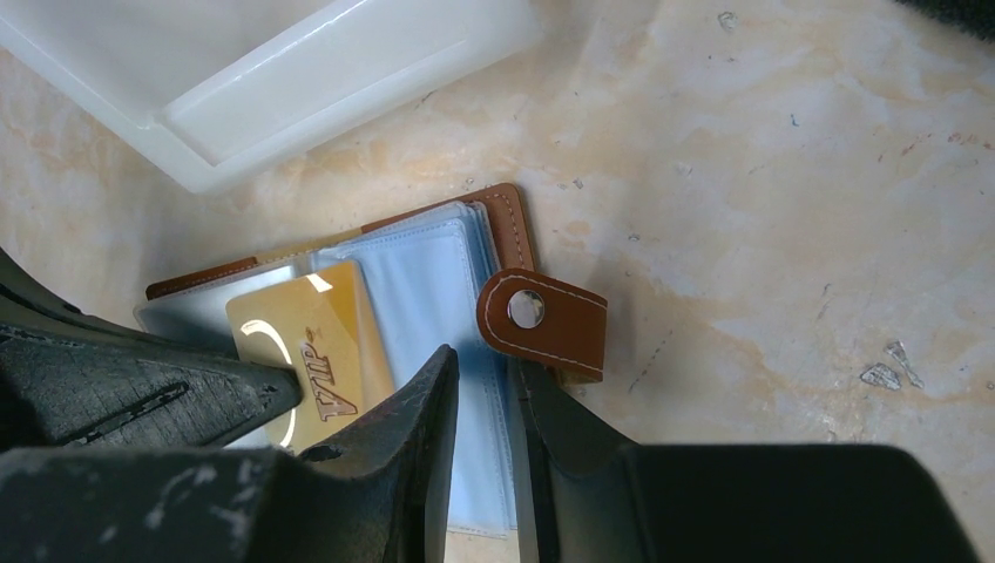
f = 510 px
- The tan credit card on the left side of the tool? Yes or no?
= yes
- how far is the tan credit card in front of gripper along the direction its pointing
I need it in m. Digits only.
= 0.022
